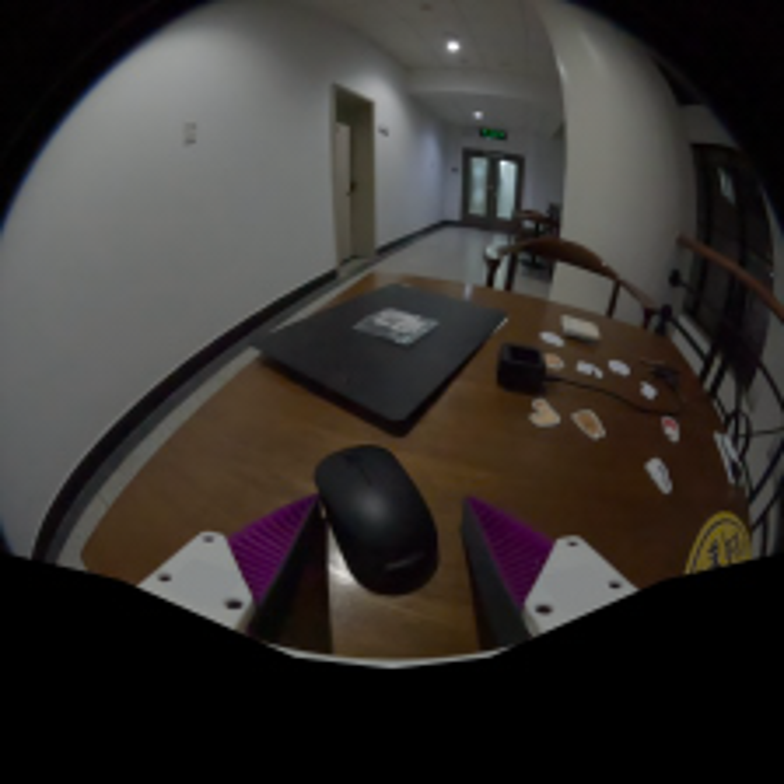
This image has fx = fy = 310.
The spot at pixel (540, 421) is 0.0 centimeters above the tabletop.
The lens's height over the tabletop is 19.2 centimeters.
